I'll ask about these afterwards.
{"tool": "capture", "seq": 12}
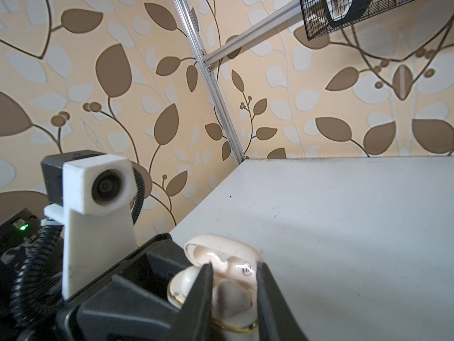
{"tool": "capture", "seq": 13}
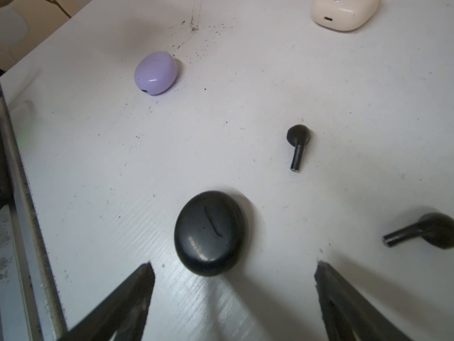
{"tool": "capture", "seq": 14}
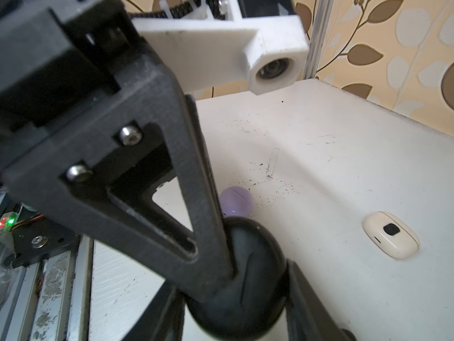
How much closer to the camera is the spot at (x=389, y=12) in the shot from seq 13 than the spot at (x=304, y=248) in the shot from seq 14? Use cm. 7.3 cm.
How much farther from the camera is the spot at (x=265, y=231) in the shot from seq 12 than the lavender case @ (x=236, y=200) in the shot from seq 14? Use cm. 20.0 cm.
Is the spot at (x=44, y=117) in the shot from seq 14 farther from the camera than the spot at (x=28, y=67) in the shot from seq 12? No.
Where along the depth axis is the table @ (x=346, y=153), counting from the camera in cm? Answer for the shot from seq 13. 12.9 cm.
